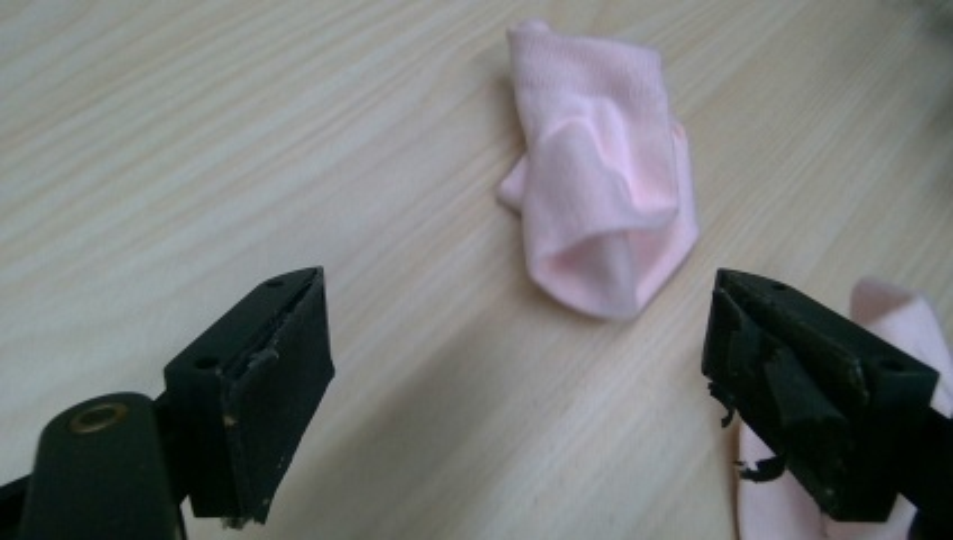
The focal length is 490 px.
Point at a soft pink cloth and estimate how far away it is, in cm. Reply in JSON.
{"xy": [596, 185], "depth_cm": 14.7}
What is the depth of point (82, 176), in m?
0.148
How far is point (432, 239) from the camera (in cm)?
16.5
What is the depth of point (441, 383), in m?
0.151
